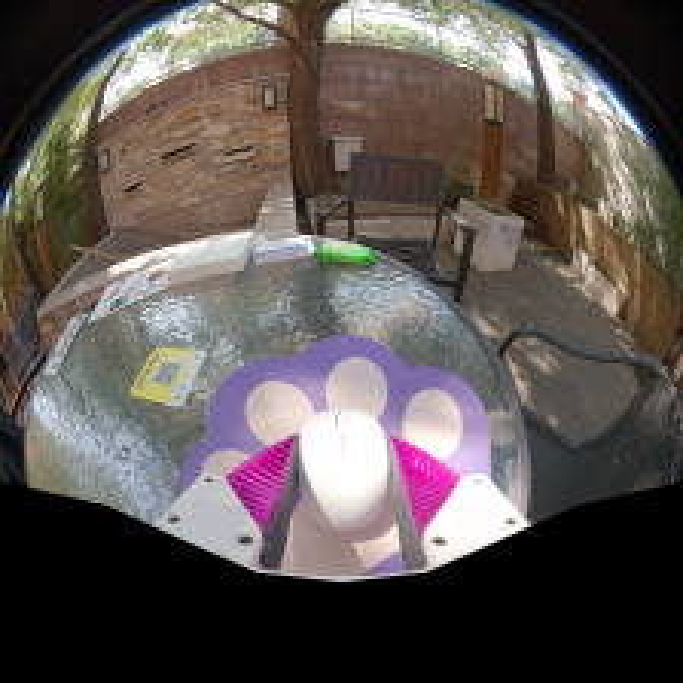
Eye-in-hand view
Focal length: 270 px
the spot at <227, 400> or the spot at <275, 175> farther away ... the spot at <275, 175>
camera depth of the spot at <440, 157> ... 2.827 m
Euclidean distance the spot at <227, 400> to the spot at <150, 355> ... 0.149 m
